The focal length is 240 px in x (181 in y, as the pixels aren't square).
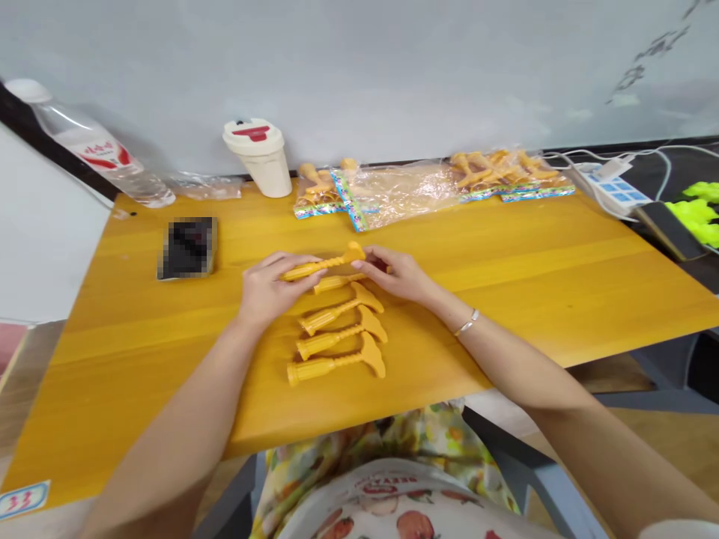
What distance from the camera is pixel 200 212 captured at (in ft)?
1.55

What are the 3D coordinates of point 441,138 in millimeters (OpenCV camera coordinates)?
(358, -747, 1005)

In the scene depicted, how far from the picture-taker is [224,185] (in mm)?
495

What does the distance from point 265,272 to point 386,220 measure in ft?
0.87

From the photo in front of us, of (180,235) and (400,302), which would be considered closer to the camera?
(400,302)

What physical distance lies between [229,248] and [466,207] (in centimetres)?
46.9

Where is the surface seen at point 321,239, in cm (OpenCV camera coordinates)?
(-7.0, -7.4, 44.1)

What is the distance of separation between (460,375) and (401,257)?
0.722ft

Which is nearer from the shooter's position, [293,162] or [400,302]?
[400,302]

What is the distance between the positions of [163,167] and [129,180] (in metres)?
0.07

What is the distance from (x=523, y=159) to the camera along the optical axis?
1.689 feet

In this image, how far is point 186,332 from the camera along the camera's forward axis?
32.9 cm

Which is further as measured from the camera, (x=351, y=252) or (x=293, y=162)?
(x=293, y=162)

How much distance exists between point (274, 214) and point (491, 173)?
0.46 metres

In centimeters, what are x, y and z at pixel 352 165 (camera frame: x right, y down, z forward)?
(-1.3, -28.5, 48.8)

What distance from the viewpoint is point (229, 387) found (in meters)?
0.27

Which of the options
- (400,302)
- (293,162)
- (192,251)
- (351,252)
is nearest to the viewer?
(351,252)

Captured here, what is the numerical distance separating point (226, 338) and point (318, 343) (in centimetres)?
10.6

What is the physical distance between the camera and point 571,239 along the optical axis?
0.43 m

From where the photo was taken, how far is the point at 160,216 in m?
0.46

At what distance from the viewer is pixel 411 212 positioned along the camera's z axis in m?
0.45

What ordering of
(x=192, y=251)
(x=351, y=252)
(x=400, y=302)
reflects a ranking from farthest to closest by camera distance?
1. (x=192, y=251)
2. (x=400, y=302)
3. (x=351, y=252)

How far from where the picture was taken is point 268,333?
1.113ft
